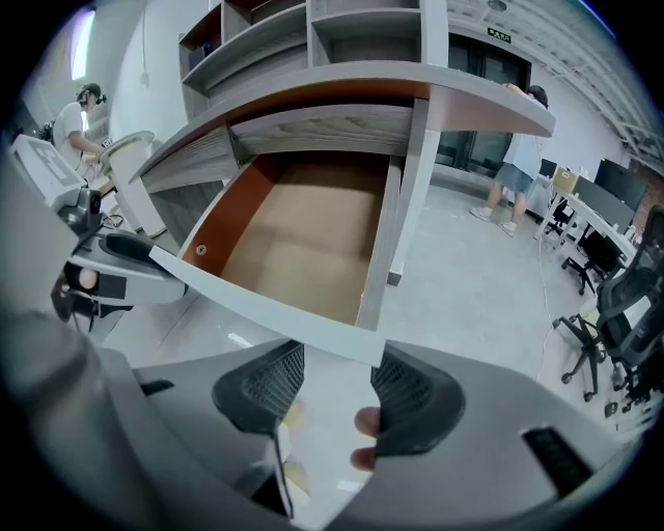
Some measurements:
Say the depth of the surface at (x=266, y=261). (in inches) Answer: Roughly 6.6 inches
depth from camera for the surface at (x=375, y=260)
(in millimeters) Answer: Roughly 90 millimeters
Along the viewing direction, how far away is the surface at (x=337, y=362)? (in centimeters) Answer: Roughly 55.5 centimeters
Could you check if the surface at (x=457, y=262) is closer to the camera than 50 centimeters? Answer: Nope
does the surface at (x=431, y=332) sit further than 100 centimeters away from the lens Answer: Nope
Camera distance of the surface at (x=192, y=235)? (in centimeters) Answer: Roughly 12.7 centimeters
